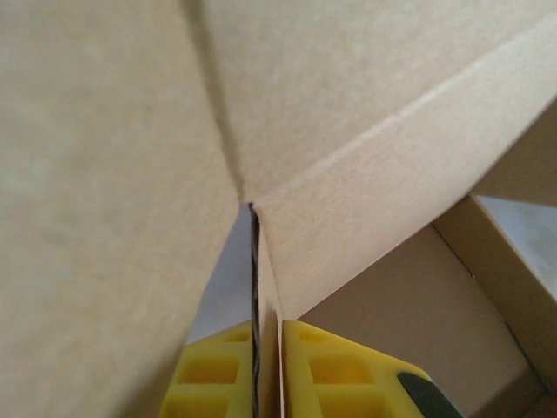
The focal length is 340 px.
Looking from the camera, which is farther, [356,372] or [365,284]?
[365,284]

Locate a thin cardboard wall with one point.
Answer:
(268,288)

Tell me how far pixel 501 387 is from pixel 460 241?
0.364 feet

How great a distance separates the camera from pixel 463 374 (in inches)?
9.86

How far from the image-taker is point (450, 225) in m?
0.266

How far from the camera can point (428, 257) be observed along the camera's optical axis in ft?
0.870

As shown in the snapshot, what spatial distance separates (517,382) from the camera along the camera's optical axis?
25.4cm

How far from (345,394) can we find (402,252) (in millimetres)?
224

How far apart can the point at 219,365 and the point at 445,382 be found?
0.789 ft

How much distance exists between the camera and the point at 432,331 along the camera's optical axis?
25.6 cm

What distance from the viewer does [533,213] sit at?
0.300 m

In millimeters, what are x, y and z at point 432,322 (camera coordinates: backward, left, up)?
(-258, -122, -84)

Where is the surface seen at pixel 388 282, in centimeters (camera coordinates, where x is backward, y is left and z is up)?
(-26.3, -8.9, -5.4)

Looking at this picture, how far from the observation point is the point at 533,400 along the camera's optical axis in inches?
9.92

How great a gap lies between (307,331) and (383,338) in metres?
0.190

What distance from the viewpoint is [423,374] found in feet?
0.210

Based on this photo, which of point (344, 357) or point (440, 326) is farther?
point (440, 326)
